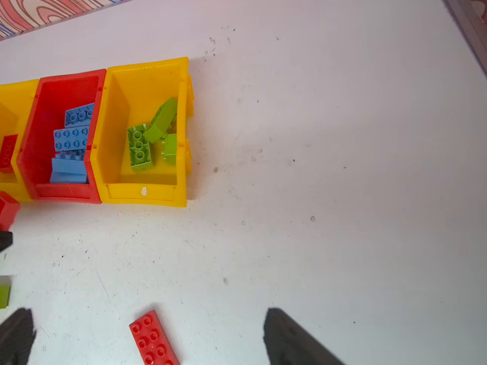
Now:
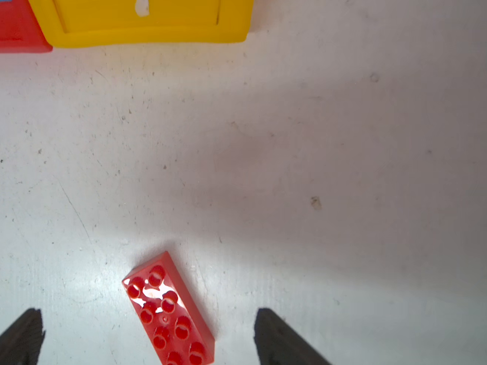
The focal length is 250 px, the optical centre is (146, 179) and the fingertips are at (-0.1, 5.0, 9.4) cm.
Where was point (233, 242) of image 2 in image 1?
[188, 303]
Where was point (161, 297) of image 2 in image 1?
[150, 333]
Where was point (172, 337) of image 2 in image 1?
[155, 357]
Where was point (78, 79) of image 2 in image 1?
[111, 215]
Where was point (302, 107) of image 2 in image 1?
[216, 234]
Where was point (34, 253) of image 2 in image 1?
[75, 314]
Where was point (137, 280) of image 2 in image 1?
[137, 323]
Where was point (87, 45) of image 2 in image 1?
[119, 203]
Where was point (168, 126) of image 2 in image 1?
[155, 240]
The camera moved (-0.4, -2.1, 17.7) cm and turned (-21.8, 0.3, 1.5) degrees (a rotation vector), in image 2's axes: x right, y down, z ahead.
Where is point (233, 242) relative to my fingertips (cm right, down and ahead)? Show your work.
In image 1: (188, 303)
Lens distortion: small
Without the rotation = (188, 303) rotated by (21.8, -0.3, -1.5) degrees = (184, 198)
Disparity in x = 184 - 233 = -49 px
Pixels from centre = 184 - 146 = 38 px
Depth = (focal length * move right - pixels from centre * move ahead) / disparity = (250 * (-0.4) - 38 * 17.7) / (-49) = (-100 - 672.6) / (-49) = -772.6 / (-49) = 15.8 cm
Right of the camera ~ 5.5 cm
Down from the camera ~ 3.7 cm
Offset = (right, down, depth) - fingertips = (5.5, 3.7, 15.8) - (-0.1, 5.0, 9.4) = (5.6, -1.3, 6.4) cm
Between the fingers? no
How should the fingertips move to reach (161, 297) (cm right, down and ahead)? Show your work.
In image 1: (150, 333)
Lens distortion: small, but non-square pixels can throw off triangulation
Depth by eye ~ 15.8 cm
Right of the camera ~ 0.9 cm
Down from the camera ~ 7.0 cm
Offset = (right, down, depth) - fingertips = (0.9, 7.0, 15.8) - (-0.1, 5.0, 9.4) = (1.0, 2.0, 6.4) cm
Between the fingers? no
